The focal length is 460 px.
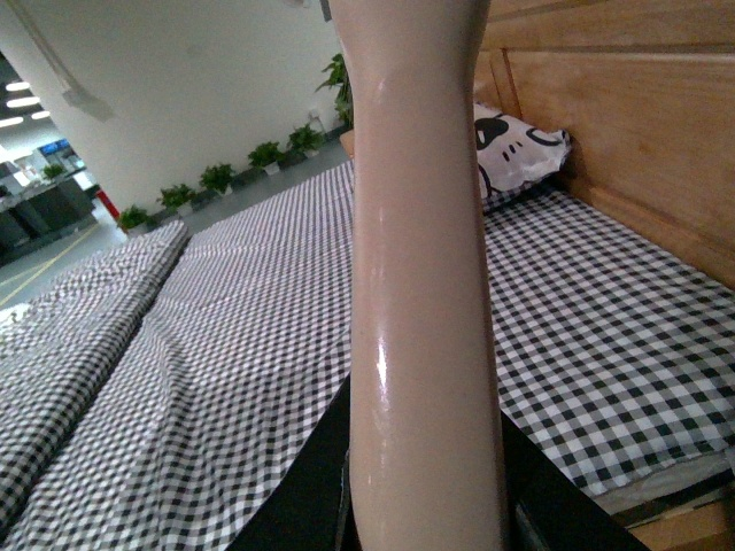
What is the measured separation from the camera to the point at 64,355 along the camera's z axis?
3.357 ft

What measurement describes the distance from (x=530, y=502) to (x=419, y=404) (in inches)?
0.99

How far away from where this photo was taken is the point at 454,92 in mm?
88

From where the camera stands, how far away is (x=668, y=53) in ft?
1.587

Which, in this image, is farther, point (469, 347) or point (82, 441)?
point (82, 441)

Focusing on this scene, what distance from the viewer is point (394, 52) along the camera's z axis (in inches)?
3.49

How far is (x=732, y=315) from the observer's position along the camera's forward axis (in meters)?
0.471

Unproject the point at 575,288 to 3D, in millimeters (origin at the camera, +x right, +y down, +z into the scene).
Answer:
(276, 11, 604)

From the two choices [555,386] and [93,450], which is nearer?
[555,386]

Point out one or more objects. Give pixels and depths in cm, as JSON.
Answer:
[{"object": "beige handle", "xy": [419, 230], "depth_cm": 7.9}]

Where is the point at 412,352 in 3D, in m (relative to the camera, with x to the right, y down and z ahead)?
(0.007, 0.011, 0.072)

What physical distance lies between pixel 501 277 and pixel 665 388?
295mm

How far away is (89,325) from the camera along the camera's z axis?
113.2 centimetres

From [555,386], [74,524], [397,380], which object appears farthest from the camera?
[74,524]

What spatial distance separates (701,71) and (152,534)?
79.9 centimetres

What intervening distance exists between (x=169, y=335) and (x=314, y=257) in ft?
1.225

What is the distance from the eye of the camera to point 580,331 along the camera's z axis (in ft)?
1.772

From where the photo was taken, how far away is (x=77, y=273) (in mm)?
1607
